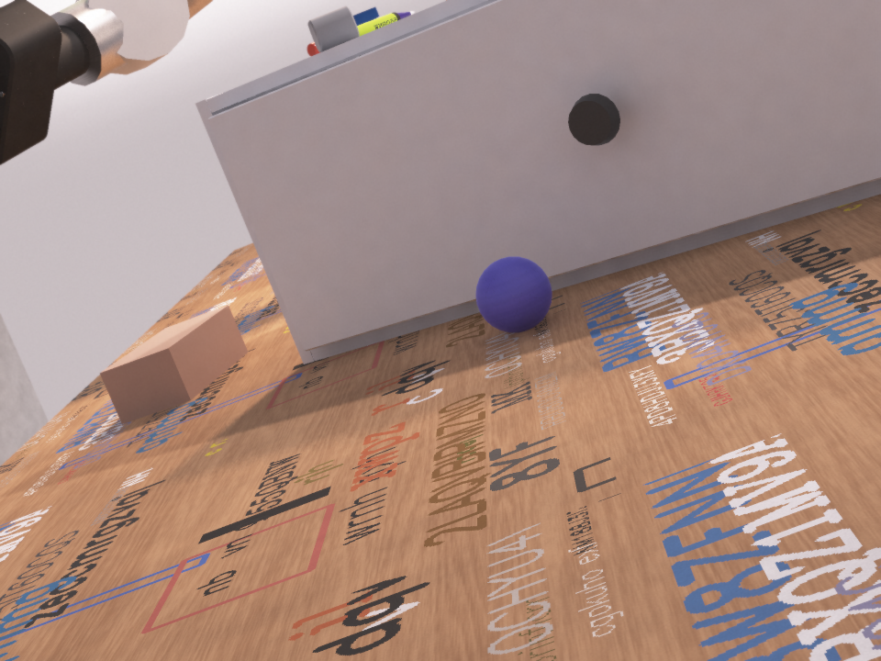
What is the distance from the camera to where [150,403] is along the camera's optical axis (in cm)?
110.5

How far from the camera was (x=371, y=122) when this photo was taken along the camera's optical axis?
970mm

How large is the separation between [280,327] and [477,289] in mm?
430

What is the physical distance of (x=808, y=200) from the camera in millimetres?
873

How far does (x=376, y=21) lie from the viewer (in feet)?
3.64

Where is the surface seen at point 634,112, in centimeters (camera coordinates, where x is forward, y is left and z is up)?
(89.8, -10.4, 11.6)

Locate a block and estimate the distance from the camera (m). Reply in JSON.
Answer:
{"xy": [174, 364], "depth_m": 1.094}

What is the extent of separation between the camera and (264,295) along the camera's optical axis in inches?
60.73

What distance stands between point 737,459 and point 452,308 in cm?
47.8

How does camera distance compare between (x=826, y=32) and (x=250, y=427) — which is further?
(x=250, y=427)

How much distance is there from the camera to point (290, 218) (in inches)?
39.97

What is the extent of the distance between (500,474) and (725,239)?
331 mm

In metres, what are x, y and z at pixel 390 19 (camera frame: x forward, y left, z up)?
(1.116, 0.033, 0.206)

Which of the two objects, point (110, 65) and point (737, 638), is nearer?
point (737, 638)

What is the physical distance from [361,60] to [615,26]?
15.6cm

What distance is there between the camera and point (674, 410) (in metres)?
0.62

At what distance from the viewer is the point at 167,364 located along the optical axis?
1.09 meters
